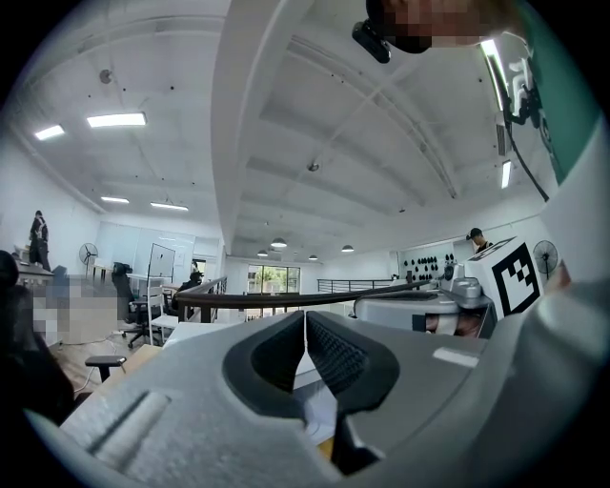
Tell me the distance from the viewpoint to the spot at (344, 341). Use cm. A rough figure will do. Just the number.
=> 7
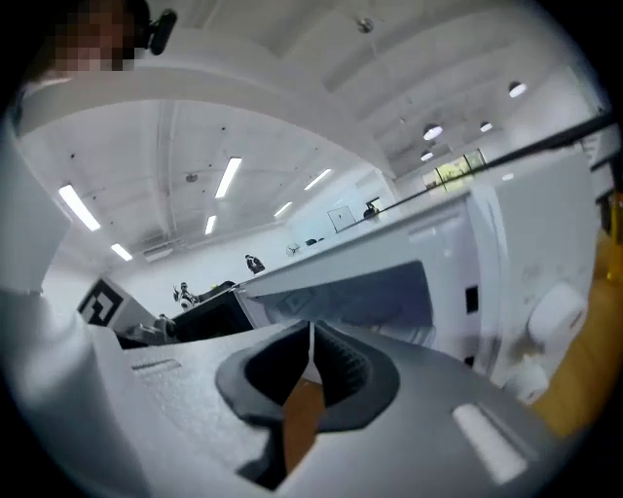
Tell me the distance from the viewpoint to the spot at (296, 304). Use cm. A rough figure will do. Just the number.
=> 39
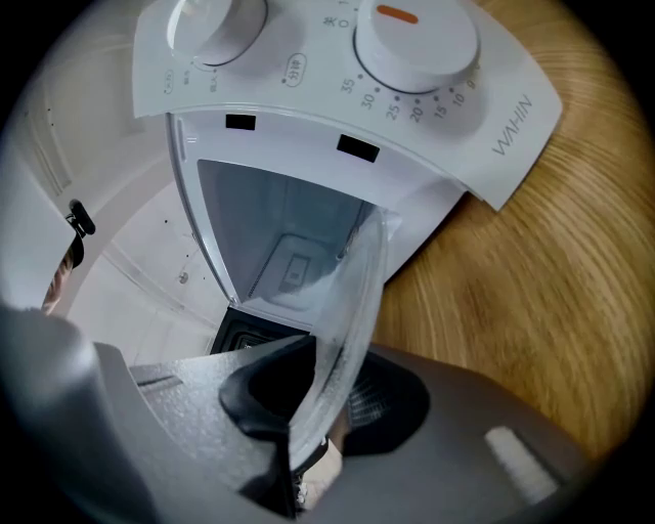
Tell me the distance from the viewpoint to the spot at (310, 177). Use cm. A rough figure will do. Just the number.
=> 10
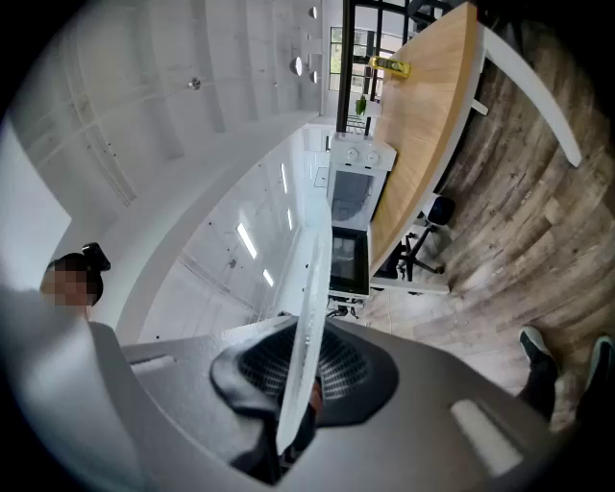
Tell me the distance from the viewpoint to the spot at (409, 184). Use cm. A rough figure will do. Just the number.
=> 38
